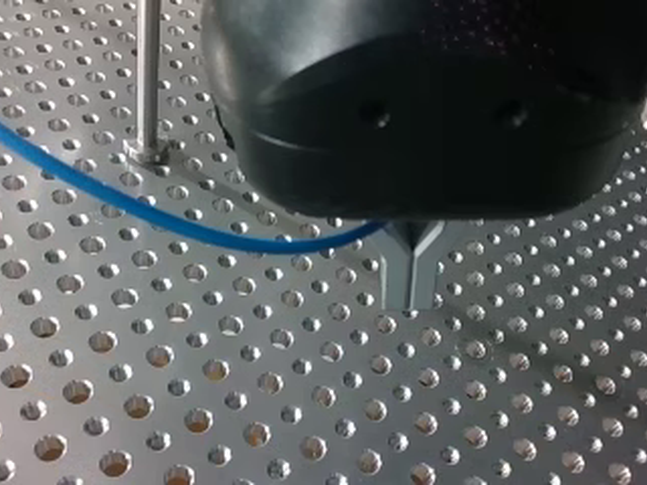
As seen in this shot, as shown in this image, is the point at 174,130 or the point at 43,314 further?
the point at 174,130

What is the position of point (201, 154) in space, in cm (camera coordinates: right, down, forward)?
(-5.6, -4.0, 28.7)

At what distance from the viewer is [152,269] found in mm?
239

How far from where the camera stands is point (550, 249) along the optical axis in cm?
30.0

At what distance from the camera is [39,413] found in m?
0.20

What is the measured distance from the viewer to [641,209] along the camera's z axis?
33.4 centimetres

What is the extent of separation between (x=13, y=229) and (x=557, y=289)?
0.756ft

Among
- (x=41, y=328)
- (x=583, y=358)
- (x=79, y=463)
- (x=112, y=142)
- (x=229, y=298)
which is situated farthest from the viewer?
(x=112, y=142)

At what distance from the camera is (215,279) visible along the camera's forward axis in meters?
0.24

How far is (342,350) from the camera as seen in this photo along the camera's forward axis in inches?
9.20

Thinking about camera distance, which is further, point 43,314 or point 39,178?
point 39,178

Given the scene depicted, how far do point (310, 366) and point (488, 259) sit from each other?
10.8 cm

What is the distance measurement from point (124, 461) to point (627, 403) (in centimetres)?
19.5

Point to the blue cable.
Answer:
(77, 176)

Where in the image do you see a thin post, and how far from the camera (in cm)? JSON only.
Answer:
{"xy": [146, 81], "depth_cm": 25.0}

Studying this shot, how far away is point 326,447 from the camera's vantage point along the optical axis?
0.677 feet

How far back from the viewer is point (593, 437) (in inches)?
9.13

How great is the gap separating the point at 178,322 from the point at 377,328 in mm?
76

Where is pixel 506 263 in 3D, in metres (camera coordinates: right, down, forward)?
(0.086, 0.010, 0.285)
